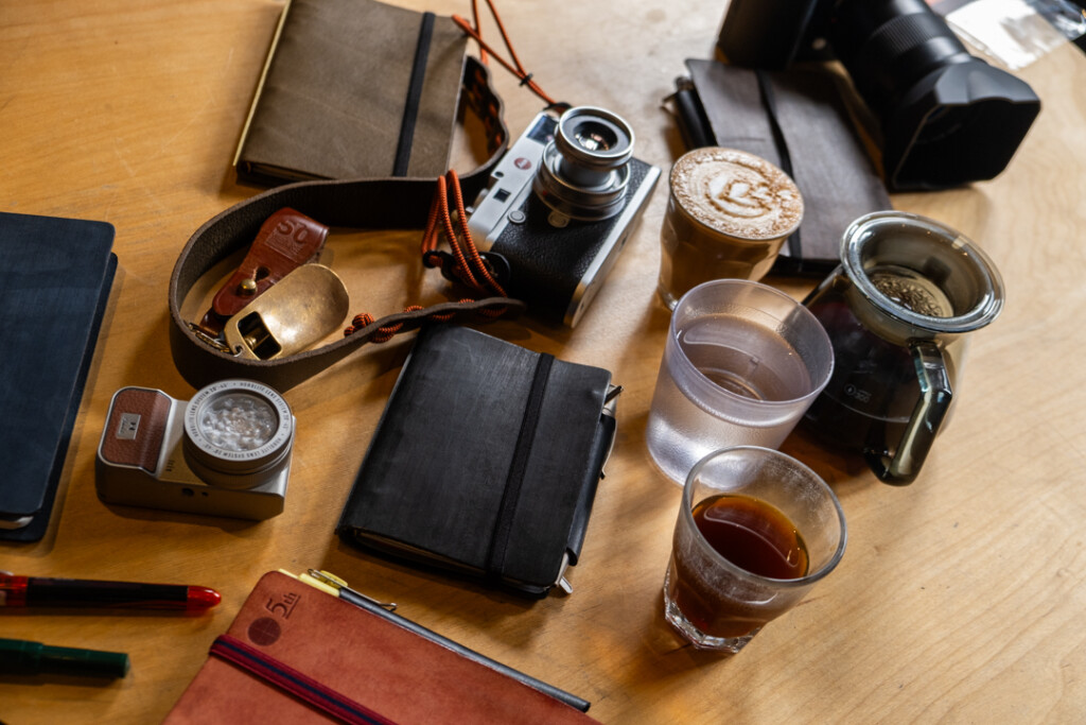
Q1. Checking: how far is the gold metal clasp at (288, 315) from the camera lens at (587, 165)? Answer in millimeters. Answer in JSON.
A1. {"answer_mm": 161}

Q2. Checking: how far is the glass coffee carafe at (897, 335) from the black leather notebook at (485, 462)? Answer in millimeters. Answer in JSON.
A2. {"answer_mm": 200}

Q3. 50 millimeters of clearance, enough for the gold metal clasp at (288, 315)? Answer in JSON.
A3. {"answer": true}

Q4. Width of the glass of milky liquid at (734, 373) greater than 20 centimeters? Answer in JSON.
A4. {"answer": false}

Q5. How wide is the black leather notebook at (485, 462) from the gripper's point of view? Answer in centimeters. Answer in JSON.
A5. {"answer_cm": 11.6}

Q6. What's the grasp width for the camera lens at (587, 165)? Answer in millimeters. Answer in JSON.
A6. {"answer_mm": 45}

